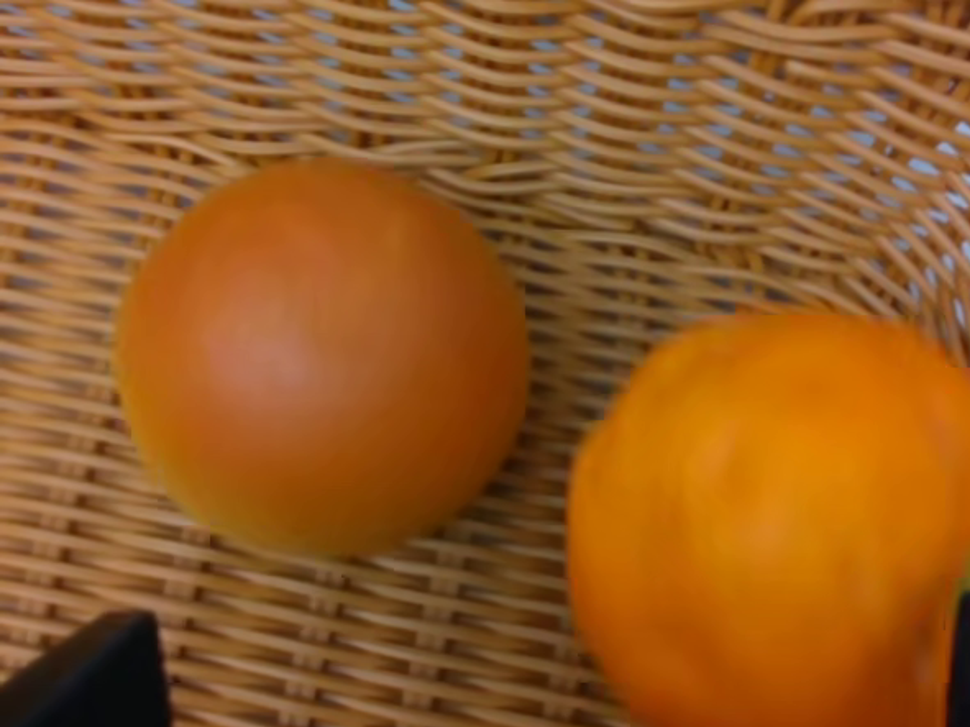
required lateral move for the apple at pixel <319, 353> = Left.
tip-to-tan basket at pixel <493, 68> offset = 1.0cm left / 6.0cm up / 10.1cm forward.
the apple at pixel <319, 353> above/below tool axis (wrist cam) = 2.2cm up.
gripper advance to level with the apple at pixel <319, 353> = 4.5cm.
